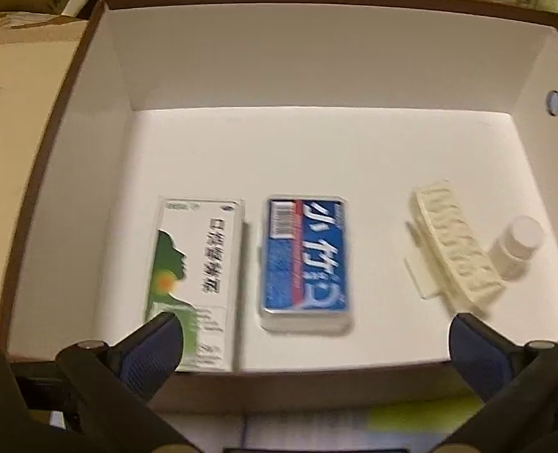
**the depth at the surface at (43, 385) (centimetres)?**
8.6 cm.

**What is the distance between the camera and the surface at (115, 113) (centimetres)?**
33.9 cm.

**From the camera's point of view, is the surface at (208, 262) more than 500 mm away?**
No.

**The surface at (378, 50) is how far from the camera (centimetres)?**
33.7 cm.

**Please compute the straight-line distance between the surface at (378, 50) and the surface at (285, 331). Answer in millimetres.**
213 mm.

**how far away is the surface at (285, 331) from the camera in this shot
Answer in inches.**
11.7 in.

